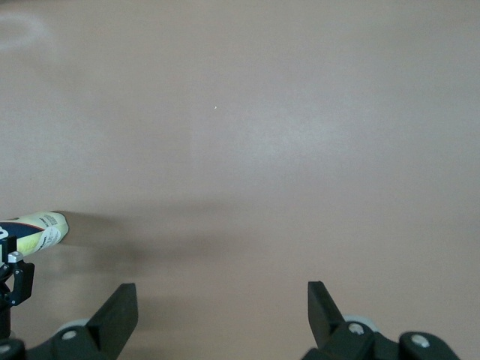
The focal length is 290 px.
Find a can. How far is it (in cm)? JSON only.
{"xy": [40, 230], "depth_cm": 53.2}
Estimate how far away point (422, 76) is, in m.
0.597
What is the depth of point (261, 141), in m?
0.609
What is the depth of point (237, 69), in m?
0.599
